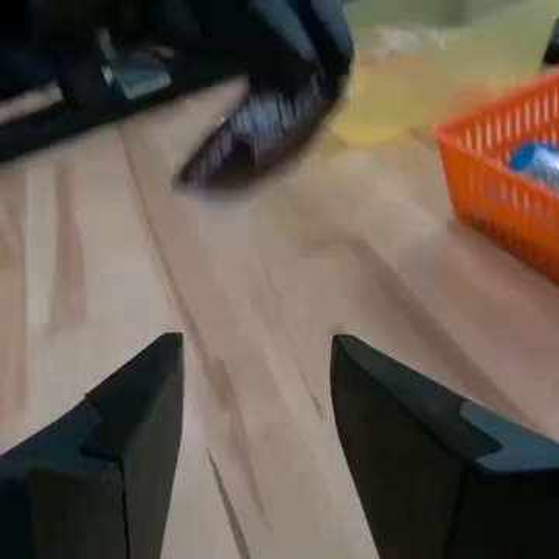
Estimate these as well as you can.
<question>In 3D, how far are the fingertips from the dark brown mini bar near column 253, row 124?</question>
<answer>0.062 m</answer>
